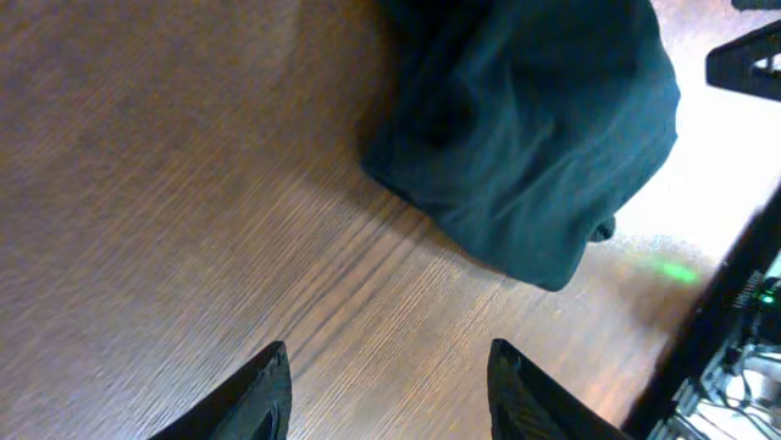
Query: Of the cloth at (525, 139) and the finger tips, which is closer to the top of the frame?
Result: The cloth at (525, 139).
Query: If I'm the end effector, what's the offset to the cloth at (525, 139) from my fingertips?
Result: Right 6.1 cm, then up 2.6 cm, then forward 10.9 cm.
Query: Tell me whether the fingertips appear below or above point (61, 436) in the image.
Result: Above.
